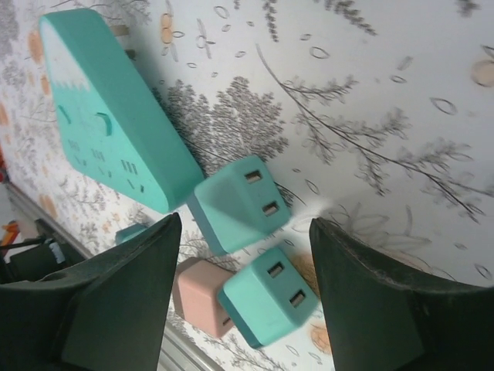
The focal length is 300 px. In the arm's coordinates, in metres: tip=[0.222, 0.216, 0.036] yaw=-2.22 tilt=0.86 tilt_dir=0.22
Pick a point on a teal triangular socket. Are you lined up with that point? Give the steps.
Teal triangular socket: at (109, 131)
Spot straight below the gripper: (244, 223)
Offset right in the image ~ -0.091 m
Offset up in the image ~ 0.036 m
Image right, in the arm's axes = (cos(yaw), sin(yaw)) = (cos(-2.22), sin(-2.22)) = (-0.605, -0.797)
Image up, in the arm's axes = (-sin(yaw), cos(yaw)) = (0.797, -0.605)
Move = offset right * image right + offset up * image up = -0.091 * (-0.605, -0.797) + 0.036 * (0.797, -0.605) = (0.084, 0.051) m
New position = tip + move = (0.222, 0.216) + (0.084, 0.051) = (0.306, 0.267) m
Distance to move = sqrt(0.084**2 + 0.051**2) = 0.098 m
Lined up (within 0.02 m)? 0.098 >= 0.02, so no
